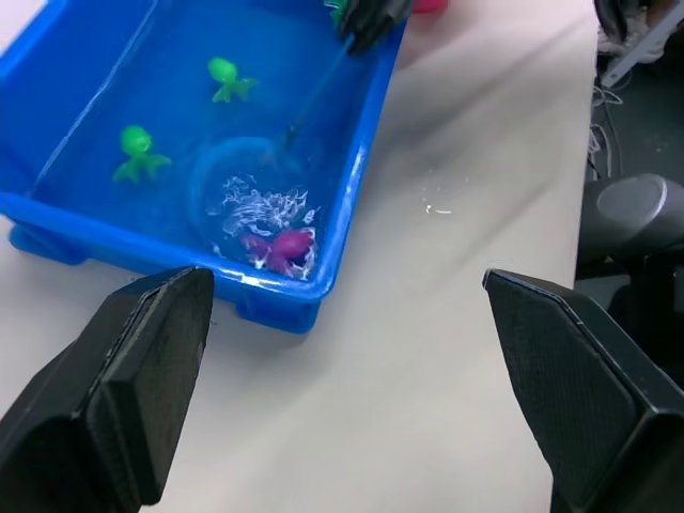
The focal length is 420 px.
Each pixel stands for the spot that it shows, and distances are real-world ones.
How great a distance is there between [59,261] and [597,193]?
18.80 inches

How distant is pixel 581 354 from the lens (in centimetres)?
6.4

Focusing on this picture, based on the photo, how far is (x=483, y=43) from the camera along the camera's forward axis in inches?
15.39

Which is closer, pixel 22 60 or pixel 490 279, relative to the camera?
pixel 490 279

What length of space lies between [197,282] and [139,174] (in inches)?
7.59

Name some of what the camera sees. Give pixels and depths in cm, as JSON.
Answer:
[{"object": "pink fish", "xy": [280, 248], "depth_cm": 23.4}]

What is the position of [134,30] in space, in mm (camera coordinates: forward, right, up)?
(273, -137, 151)

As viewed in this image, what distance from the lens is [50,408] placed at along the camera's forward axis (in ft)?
0.169

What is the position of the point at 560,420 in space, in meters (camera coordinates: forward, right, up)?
(0.069, 0.036, -0.027)

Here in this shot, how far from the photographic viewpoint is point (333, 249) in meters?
0.191

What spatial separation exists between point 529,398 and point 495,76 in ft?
1.199

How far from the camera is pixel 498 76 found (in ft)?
1.226

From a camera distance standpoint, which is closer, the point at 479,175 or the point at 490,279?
the point at 490,279

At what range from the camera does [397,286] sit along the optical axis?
0.890 feet

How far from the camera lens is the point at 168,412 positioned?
6.9cm

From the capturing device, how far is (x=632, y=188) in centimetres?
41.0

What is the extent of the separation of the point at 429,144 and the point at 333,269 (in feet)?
0.596
